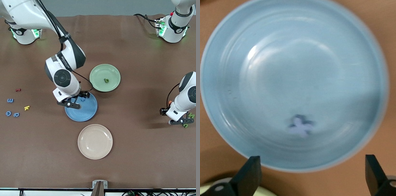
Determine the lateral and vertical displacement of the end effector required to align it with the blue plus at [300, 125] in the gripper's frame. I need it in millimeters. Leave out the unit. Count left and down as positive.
(19, -11)
